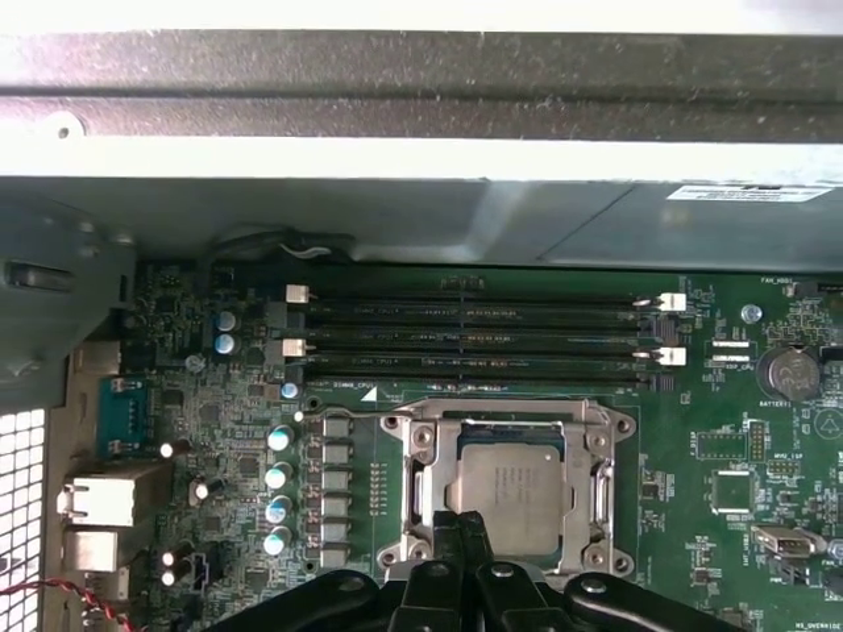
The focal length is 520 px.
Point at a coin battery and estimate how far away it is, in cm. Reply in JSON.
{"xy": [788, 375], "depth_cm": 20.5}
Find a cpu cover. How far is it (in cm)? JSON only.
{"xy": [424, 487], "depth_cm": 20.4}
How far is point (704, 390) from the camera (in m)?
0.211
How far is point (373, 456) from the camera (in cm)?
21.2
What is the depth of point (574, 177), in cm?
6.6
